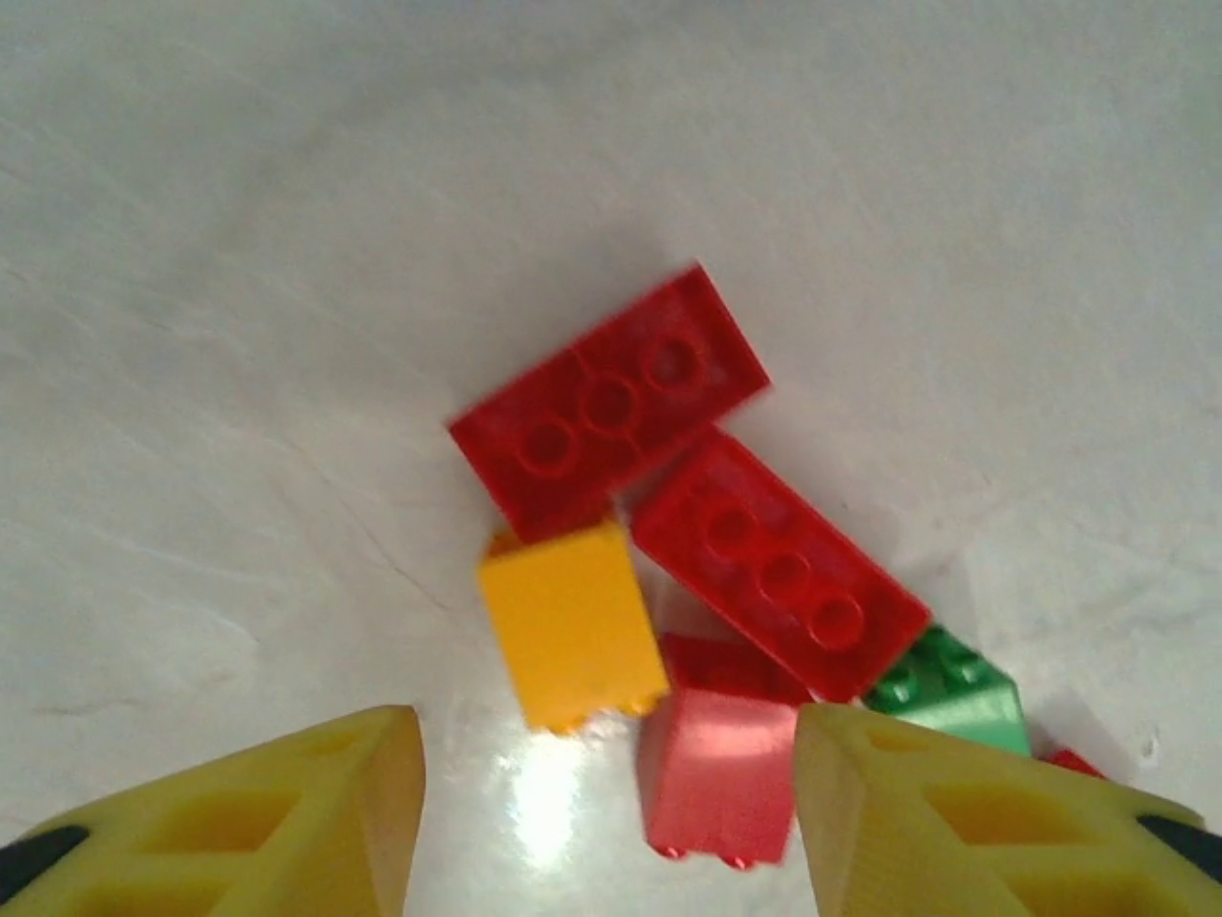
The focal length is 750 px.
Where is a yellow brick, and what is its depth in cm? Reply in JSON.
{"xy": [569, 619], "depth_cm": 15.6}
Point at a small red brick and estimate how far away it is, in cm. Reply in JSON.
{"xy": [720, 774], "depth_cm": 16.4}
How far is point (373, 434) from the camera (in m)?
0.181
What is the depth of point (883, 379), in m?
0.184
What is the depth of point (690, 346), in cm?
16.1
